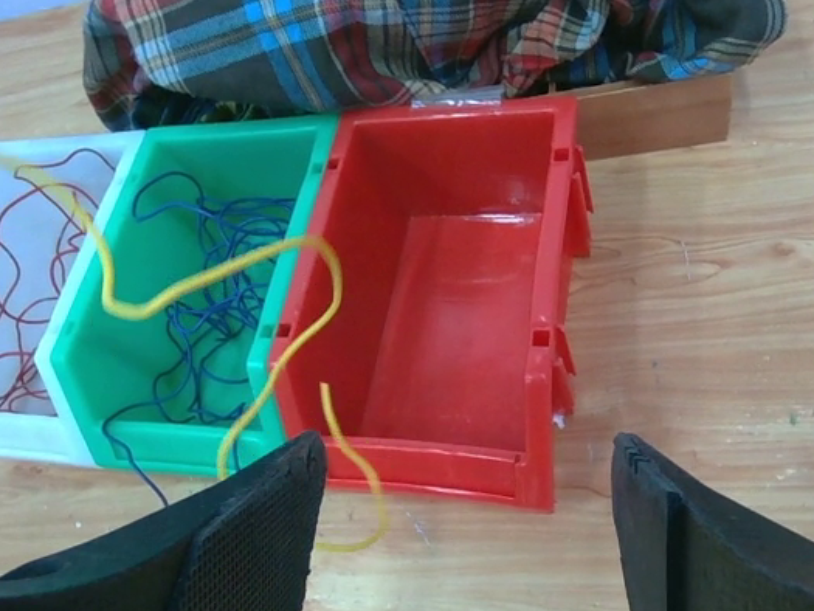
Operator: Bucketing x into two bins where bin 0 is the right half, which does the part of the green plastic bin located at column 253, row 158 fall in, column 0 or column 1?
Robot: Column 1.
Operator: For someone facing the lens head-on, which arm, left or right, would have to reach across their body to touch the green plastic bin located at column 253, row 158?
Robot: Left.
